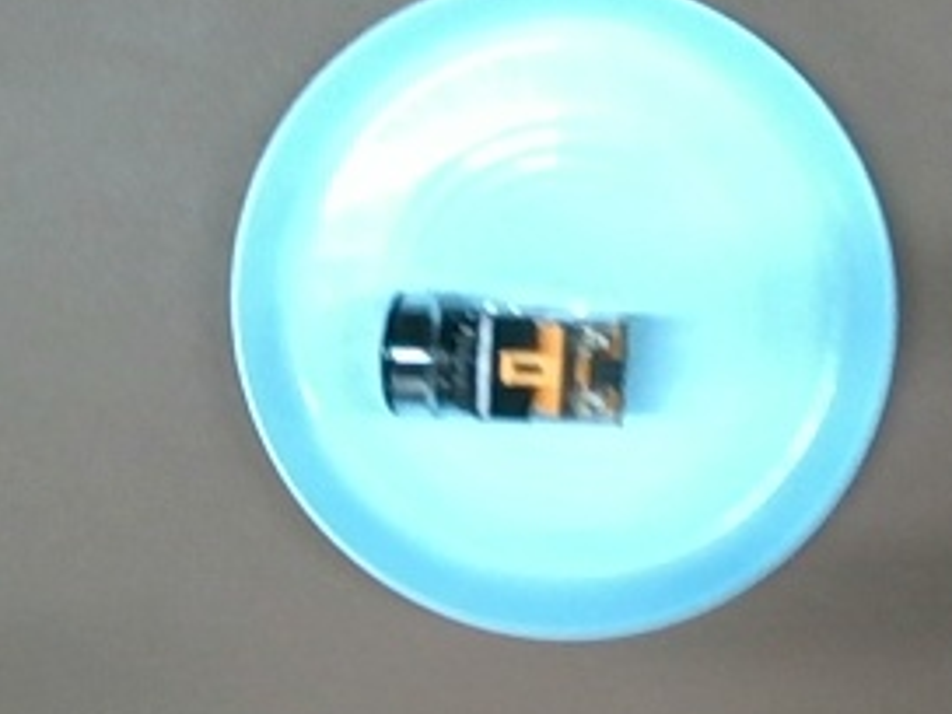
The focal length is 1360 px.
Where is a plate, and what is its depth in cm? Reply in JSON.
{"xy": [568, 99], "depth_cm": 37.8}
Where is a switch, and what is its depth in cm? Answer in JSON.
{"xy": [519, 365], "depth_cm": 36.3}
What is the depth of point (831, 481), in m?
0.392
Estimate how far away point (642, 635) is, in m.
0.417
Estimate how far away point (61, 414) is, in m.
0.402
